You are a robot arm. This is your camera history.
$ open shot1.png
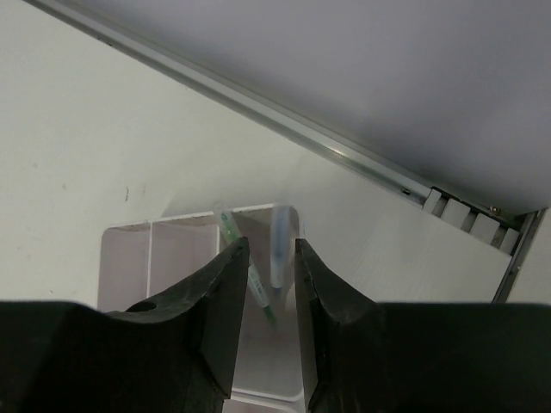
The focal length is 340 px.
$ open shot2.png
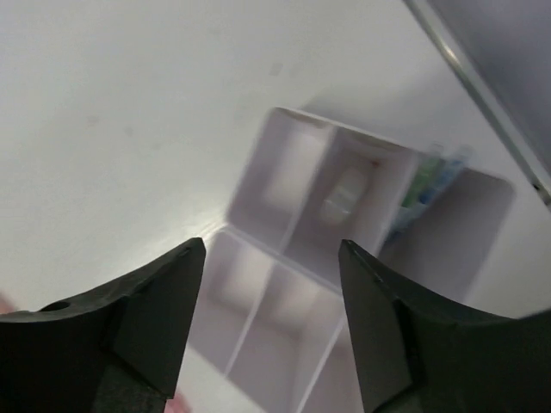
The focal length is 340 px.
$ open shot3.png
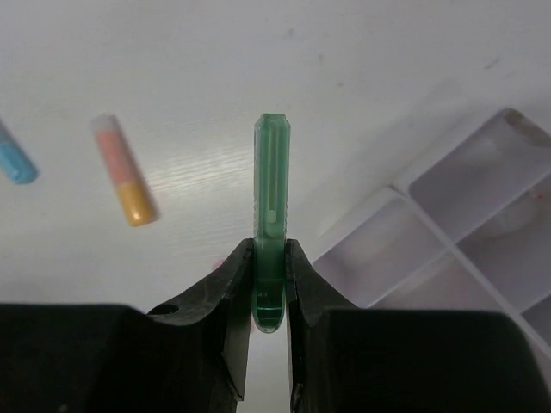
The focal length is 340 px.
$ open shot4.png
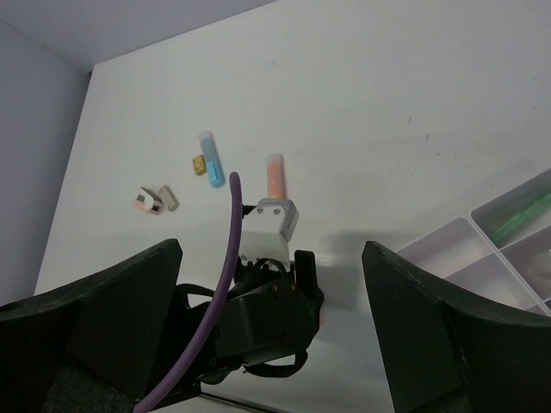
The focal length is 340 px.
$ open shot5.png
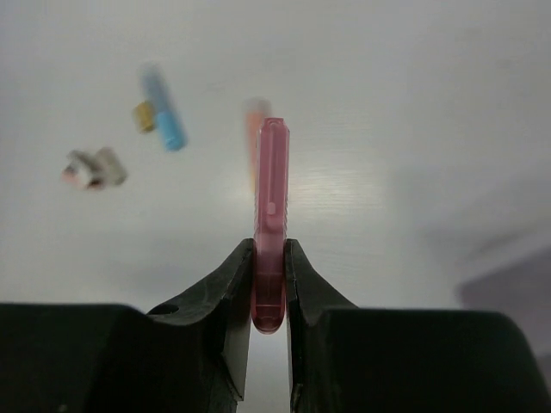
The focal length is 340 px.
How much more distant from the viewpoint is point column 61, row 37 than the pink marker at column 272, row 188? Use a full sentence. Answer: Measured from the camera, point column 61, row 37 sits behind the pink marker at column 272, row 188 by 374 mm.
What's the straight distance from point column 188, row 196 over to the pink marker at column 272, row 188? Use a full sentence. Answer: The 3D distance between point column 188, row 196 and the pink marker at column 272, row 188 comes to 302 mm.
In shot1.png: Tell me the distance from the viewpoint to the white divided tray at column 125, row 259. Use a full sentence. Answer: The distance between the lens and the white divided tray at column 125, row 259 is 263 mm.
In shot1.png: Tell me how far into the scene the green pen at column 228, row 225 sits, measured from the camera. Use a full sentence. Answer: The picture puts the green pen at column 228, row 225 at a depth of 186 mm.
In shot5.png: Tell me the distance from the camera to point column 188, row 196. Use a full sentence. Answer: The picture puts point column 188, row 196 at a depth of 404 mm.
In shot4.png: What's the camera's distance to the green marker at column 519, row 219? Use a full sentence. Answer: The distance from the camera to the green marker at column 519, row 219 is 357 mm.
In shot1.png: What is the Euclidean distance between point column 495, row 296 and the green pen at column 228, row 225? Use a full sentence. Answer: The vector from point column 495, row 296 to the green pen at column 228, row 225 has a length of 241 mm.
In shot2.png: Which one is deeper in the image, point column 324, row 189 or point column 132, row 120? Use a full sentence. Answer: Of point column 132, row 120 and point column 324, row 189, the one sitting further away is point column 132, row 120.
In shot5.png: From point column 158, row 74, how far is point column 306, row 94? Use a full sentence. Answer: Point column 158, row 74 and point column 306, row 94 sit about 201 mm from each other.
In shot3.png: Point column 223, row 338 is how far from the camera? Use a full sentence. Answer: Measured from the camera, point column 223, row 338 is 70 mm away.
